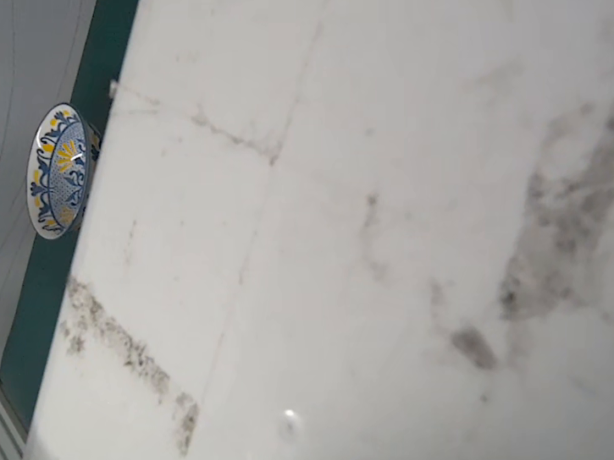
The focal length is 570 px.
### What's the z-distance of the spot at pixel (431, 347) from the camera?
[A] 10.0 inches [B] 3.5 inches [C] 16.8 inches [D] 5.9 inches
[B]

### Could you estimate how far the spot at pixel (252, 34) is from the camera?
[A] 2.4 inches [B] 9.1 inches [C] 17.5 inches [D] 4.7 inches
[D]

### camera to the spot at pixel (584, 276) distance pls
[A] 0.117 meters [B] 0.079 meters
[B]

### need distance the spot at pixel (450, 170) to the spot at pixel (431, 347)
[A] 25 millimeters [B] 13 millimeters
[A]

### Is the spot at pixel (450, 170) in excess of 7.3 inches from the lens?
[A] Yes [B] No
[B]

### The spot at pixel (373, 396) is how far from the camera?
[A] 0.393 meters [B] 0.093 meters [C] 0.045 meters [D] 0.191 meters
[B]

